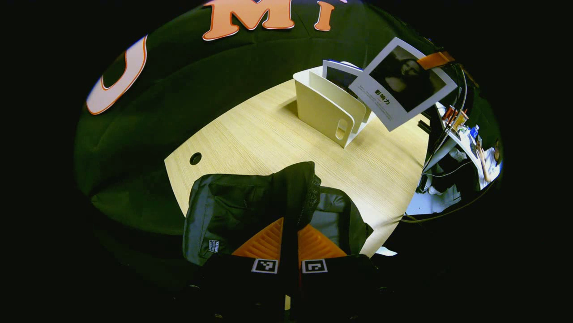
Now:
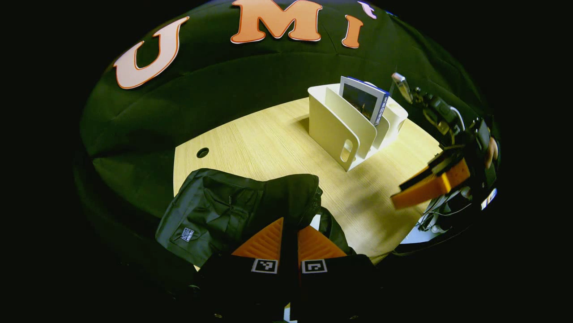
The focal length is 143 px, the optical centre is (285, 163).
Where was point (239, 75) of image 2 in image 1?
[215, 71]
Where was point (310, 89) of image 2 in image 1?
[294, 76]
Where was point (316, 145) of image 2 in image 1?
[309, 127]
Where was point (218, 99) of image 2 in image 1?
[198, 100]
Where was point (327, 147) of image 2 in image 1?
[320, 128]
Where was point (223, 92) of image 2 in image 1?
[202, 91]
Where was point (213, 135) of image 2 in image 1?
[200, 138]
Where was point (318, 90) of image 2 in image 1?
[302, 75]
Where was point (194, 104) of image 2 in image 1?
[174, 110]
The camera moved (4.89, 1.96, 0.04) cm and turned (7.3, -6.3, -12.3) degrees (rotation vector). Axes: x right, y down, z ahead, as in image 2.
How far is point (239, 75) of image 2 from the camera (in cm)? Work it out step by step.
Match in image 1: (215, 71)
Lens distortion: too large to triangulate
Estimated depth ≈ 42.1 cm
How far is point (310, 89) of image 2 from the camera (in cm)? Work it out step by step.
Match in image 1: (294, 76)
Lens distortion: too large to triangulate
Estimated depth ≈ 37.9 cm
